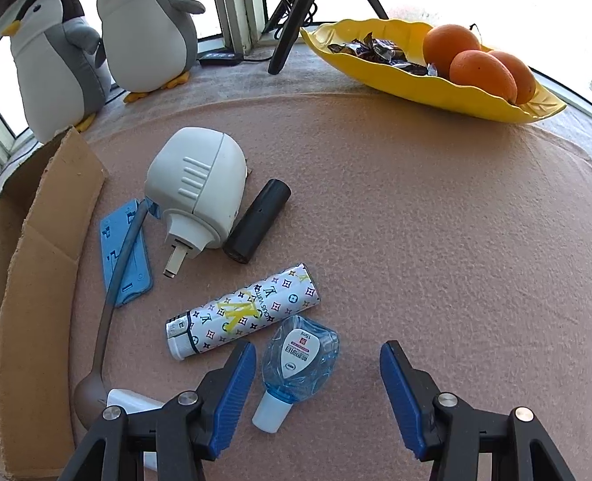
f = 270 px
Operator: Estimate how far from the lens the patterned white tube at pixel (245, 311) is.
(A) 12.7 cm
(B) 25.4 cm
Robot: A
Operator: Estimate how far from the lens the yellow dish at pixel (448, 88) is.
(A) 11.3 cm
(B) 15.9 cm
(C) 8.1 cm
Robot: B
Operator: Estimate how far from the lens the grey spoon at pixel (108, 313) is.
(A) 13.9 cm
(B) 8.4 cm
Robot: A
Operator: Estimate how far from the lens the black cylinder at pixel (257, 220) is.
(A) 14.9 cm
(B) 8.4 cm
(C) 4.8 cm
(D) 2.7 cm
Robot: A
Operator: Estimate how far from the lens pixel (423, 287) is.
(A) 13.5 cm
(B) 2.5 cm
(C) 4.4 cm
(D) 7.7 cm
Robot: A
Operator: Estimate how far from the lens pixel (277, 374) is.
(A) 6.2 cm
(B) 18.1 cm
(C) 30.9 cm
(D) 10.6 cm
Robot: D
